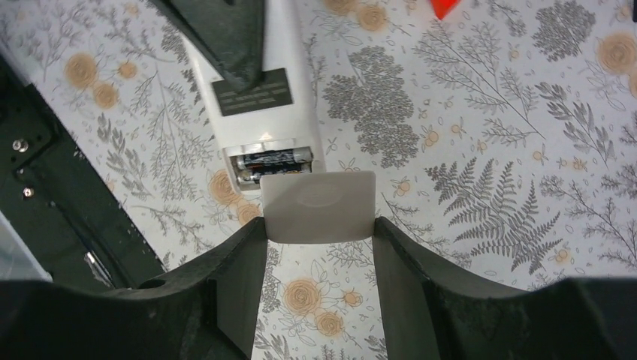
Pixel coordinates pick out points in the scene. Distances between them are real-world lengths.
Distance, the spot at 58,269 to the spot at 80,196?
About 3.6 in

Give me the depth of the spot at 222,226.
About 14.2 in

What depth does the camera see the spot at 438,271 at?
About 3.3 in

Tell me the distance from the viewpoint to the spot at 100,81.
About 14.4 in

